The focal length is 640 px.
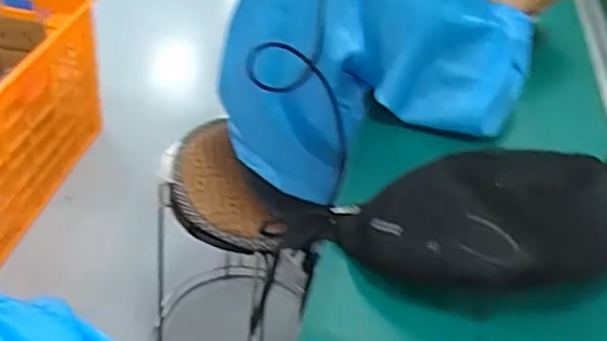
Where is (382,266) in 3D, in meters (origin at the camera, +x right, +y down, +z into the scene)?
(0.068, 0.081, 0.548)

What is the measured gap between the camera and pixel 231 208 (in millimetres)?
953

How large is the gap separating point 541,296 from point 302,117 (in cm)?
34.7

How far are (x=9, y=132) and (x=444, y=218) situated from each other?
1.126 metres

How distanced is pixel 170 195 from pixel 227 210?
0.441 ft

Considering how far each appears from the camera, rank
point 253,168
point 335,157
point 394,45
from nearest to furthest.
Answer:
point 394,45
point 335,157
point 253,168

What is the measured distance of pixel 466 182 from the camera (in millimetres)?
554

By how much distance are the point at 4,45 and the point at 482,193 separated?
1497 millimetres

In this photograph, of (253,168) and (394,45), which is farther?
(253,168)

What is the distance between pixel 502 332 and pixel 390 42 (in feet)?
1.097

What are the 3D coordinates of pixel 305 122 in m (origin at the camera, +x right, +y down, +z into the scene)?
(0.002, -0.059, 0.778)

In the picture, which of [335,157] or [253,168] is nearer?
[335,157]

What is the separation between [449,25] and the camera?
68.7 cm

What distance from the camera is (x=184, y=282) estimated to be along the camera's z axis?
151.0cm

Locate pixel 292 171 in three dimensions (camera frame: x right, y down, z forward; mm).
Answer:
(-15, 0, 864)

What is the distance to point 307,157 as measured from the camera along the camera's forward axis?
0.827 metres

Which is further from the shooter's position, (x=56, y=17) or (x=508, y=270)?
(x=56, y=17)

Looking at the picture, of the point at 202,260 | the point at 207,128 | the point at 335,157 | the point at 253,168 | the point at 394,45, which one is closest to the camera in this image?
the point at 394,45

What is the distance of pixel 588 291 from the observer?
1.821ft

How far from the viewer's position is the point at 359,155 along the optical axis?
0.794m

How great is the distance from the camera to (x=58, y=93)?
1.660 metres

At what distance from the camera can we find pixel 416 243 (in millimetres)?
544

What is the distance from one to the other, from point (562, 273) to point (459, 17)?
289 mm
